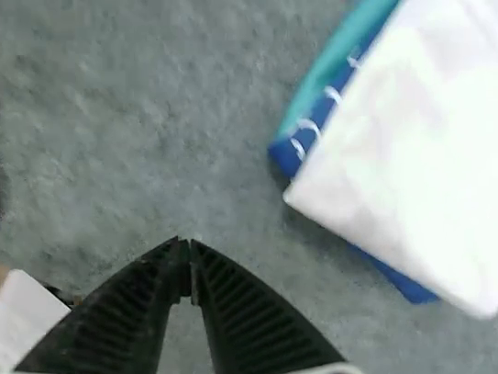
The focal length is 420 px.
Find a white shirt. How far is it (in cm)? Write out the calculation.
Position in the image: (415, 138)
Opposite edges: (399, 3), (399, 272)
Apparent span = 272 - 3 = 269 px
Physical span ≈ 15.9 cm
Depth = focal length · physical span / apparent span = 420 · 15.9 / 269 = 24.8 cm
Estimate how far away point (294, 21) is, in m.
0.253
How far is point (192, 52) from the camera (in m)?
0.240
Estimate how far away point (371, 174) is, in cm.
23.9
